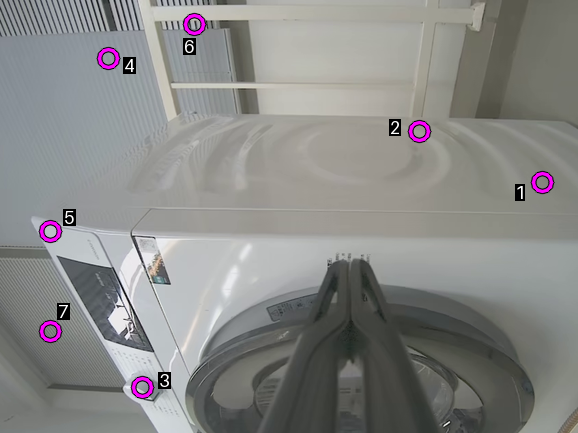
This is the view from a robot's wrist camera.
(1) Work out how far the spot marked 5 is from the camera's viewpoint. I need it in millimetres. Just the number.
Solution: 368
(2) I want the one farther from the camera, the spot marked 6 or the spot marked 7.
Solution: spot marked 7
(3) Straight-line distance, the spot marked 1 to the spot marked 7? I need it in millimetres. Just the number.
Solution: 2255
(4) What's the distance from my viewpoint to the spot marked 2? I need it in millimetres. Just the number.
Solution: 504
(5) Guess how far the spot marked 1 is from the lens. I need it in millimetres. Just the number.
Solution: 356
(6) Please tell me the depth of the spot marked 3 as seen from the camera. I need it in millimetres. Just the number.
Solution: 500
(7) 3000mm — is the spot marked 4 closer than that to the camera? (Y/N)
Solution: Y
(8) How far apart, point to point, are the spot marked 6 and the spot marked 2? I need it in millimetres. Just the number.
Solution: 815
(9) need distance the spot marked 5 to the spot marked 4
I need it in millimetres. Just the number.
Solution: 996
